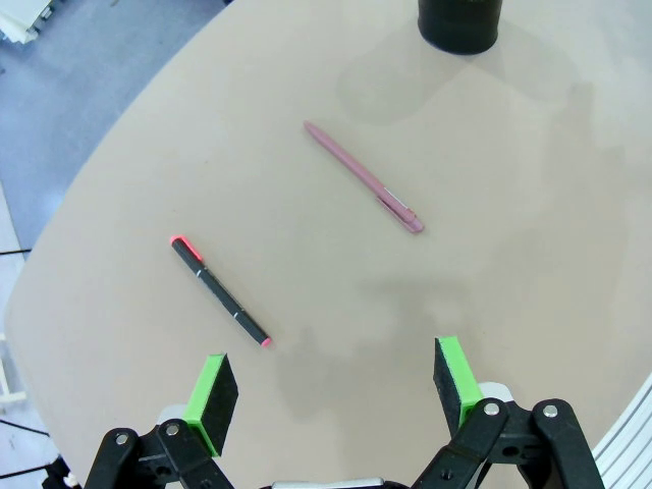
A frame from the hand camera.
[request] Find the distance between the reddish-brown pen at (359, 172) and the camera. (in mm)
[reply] 303
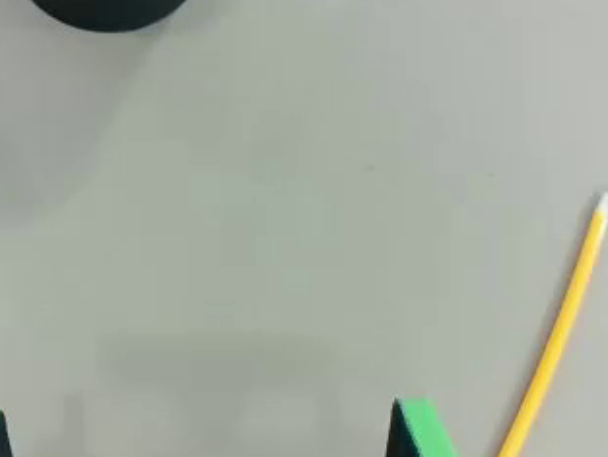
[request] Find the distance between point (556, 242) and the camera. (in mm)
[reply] 322
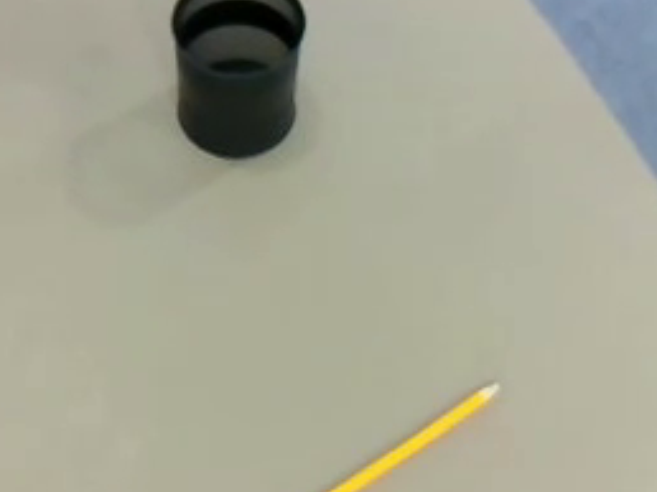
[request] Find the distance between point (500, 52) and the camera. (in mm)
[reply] 683
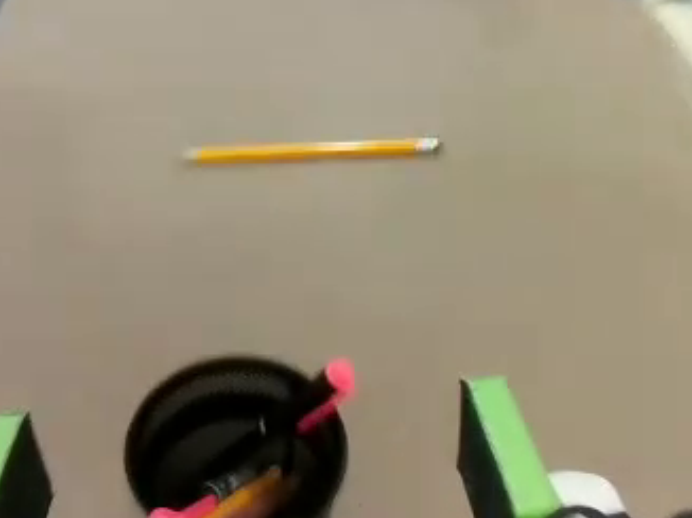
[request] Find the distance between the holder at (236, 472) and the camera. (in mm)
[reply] 301
